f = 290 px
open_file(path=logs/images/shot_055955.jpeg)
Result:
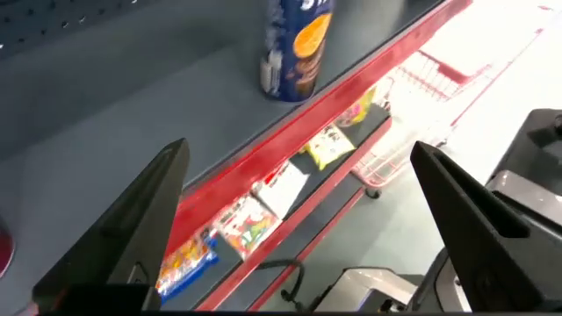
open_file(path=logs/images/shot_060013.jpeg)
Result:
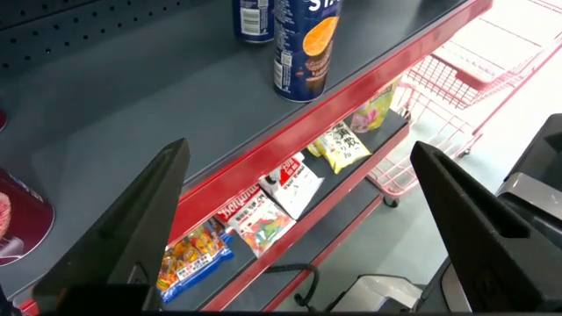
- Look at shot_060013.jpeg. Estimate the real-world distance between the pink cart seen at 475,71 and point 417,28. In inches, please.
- roughly 16.1 in
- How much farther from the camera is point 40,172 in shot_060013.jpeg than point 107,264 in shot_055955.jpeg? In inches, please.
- 8.7 in
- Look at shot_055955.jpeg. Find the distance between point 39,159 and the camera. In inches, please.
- roughly 10.8 in
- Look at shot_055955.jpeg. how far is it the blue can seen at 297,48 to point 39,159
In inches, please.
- roughly 10.6 in
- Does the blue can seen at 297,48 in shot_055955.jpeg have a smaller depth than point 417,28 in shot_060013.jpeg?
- yes
